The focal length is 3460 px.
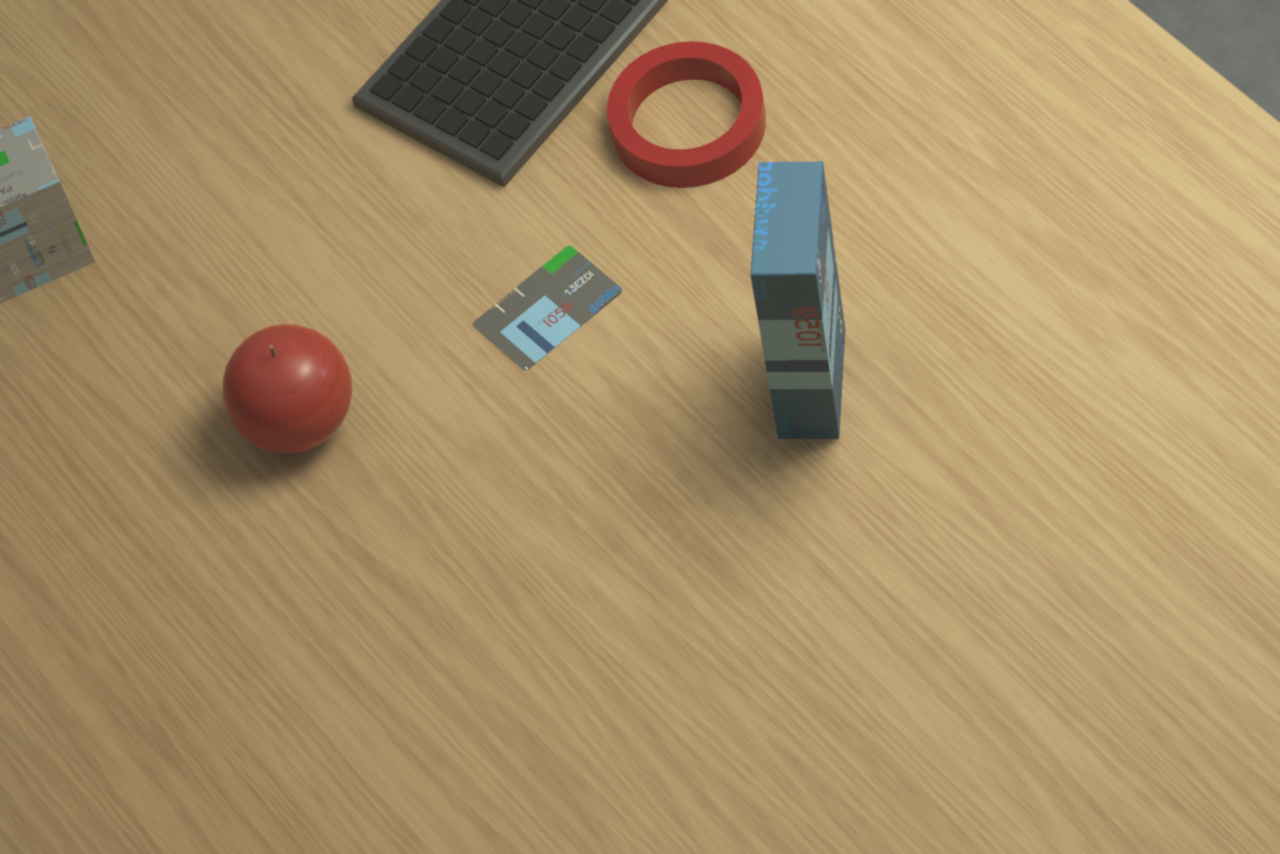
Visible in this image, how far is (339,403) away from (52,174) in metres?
0.25

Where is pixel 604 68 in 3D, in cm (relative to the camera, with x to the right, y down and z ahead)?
(-2.4, -24.1, 232.6)

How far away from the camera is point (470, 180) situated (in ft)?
7.54

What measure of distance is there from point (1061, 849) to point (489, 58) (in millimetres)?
691

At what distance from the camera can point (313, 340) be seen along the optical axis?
2160 mm

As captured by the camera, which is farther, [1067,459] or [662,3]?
[662,3]

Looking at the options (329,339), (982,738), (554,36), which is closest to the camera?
(982,738)

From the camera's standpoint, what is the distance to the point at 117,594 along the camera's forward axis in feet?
7.08

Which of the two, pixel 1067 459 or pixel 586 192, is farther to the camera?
pixel 586 192

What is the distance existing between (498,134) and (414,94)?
70 mm

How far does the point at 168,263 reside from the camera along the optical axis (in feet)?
7.52

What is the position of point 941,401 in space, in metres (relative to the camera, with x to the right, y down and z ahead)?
(0.188, -0.016, 2.159)

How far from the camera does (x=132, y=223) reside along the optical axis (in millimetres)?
2313

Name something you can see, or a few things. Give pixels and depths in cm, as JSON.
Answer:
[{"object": "card", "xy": [547, 307], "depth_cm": 223.3}, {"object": "box", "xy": [798, 299], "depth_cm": 202.5}]

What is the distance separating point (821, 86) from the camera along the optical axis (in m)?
2.30

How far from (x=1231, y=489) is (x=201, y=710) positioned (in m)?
0.64

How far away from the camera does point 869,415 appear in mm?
2160

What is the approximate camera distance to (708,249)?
224.3 centimetres
